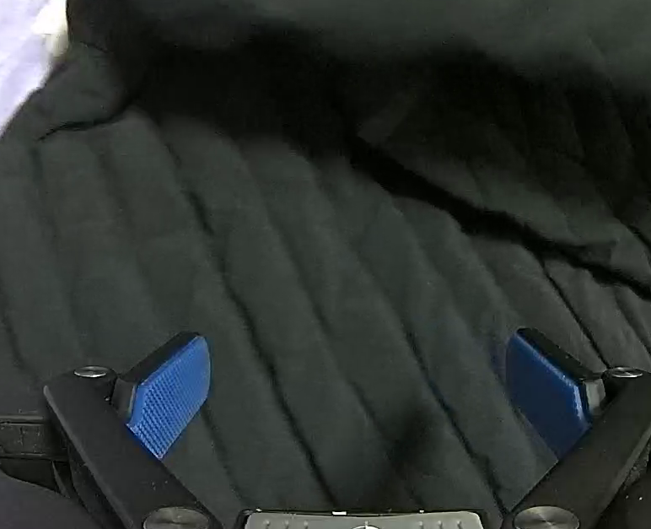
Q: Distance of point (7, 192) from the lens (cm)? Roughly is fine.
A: Its depth is about 18 centimeters.
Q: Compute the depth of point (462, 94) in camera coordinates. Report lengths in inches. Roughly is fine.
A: That's 9 inches.
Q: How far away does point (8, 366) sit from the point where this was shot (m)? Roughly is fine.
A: Around 0.17 meters.
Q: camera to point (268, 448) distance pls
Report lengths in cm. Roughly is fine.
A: Around 17 centimeters.
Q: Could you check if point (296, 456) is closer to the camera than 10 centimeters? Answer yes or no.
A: no
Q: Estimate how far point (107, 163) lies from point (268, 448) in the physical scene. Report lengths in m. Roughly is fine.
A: 0.10 meters
